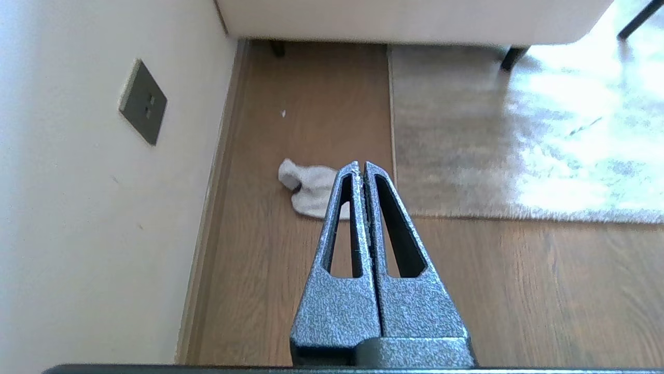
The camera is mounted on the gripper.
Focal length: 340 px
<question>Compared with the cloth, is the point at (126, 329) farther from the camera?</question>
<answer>No.</answer>
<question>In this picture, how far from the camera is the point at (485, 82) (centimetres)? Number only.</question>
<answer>92.4</answer>
